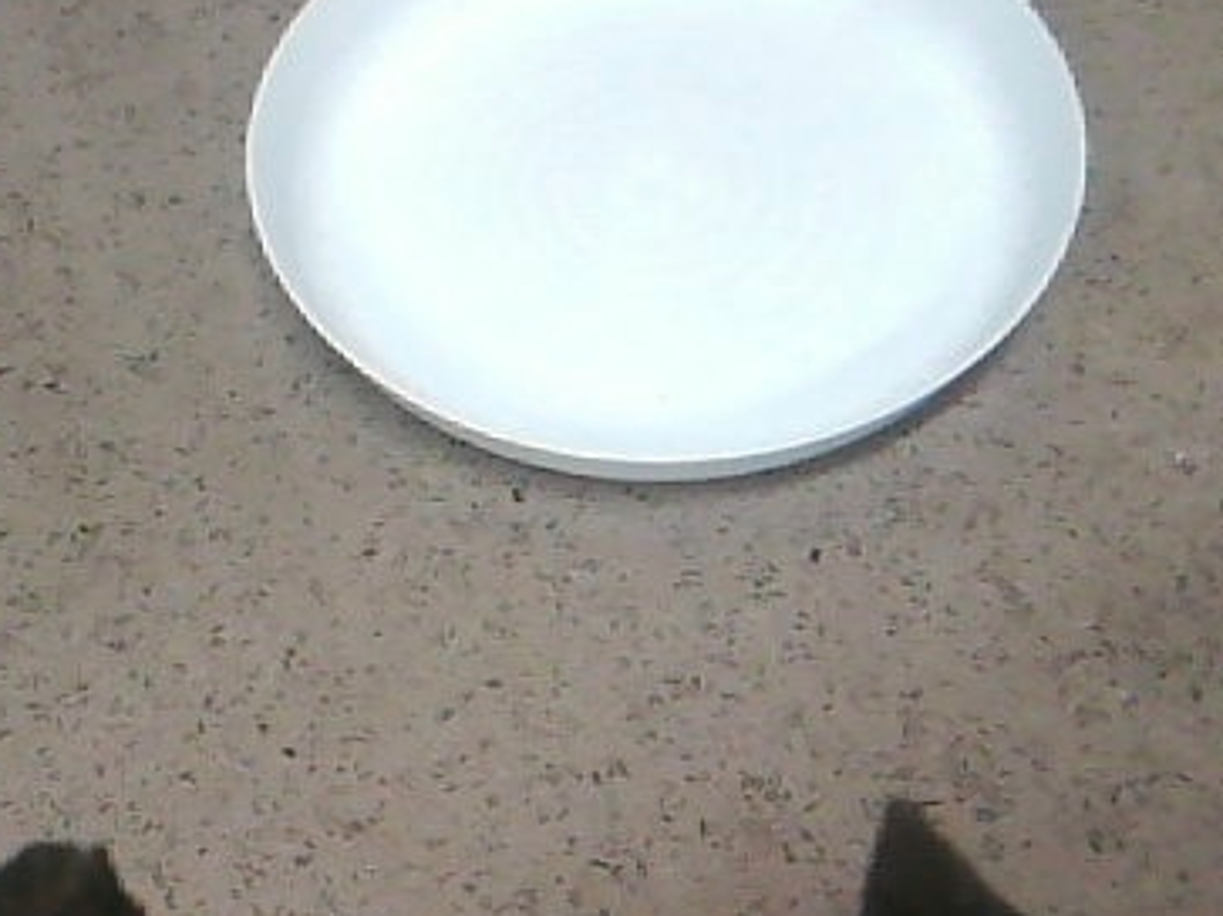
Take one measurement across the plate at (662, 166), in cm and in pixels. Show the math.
True span ≈ 18.2 cm
Opposite edges: (247, 168), (1083, 168)
Span in the image = 1083 − 247 = 836 px
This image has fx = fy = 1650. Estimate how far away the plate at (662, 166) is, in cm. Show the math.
Distance = focal length × true span / span in the image = 1650 × 18.2 / 836 = 35.9 cm
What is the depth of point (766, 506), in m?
0.34
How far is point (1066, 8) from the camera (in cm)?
40.6
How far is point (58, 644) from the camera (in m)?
0.33
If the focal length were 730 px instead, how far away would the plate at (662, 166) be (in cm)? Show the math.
Distance = focal length × true span / span in the image = 730 × 18.2 / 836 = 15.9 cm
